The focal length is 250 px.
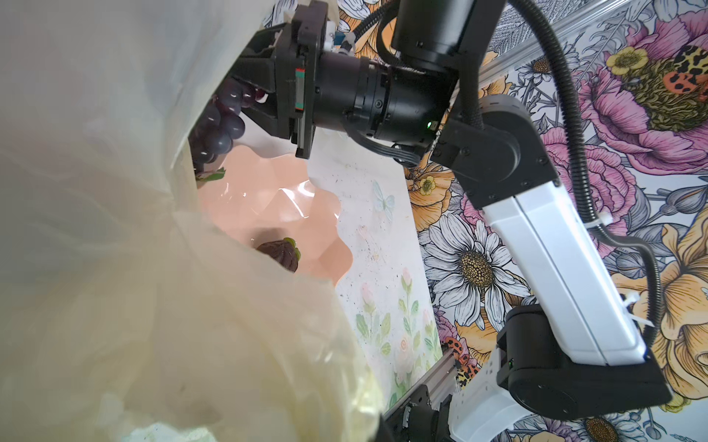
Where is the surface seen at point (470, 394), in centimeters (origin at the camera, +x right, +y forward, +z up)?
(18.5, 36.7, -25.1)

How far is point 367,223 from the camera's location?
60.4 centimetres

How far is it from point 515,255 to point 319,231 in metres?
0.281

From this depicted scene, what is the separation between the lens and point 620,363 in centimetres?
22.5

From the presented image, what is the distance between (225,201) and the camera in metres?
0.331

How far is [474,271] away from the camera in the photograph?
749 millimetres

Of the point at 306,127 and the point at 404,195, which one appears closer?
the point at 306,127

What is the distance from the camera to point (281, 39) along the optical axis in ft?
0.572

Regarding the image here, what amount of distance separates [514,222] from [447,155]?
0.266ft

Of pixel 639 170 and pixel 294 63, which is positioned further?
pixel 639 170

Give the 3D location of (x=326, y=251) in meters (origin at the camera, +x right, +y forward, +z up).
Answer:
(-0.032, 0.419, -0.060)

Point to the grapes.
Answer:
[218,126]

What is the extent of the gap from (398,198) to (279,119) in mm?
596

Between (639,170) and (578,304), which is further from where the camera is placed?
(639,170)

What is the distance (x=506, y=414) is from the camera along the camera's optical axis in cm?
32.5

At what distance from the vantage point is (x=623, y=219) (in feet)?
1.838

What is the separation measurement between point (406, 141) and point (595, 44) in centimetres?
75.8

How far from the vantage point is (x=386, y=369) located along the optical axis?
51.6cm
